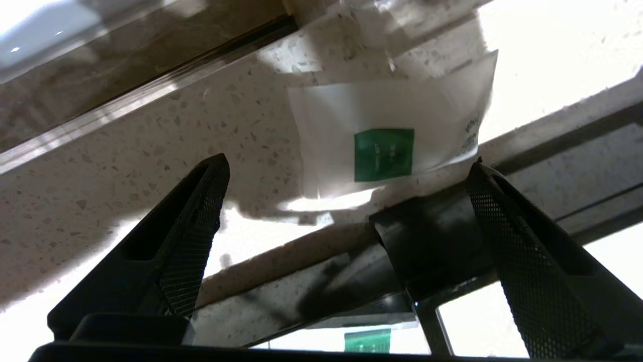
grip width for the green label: 2.6 centimetres
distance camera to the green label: 14.6 centimetres
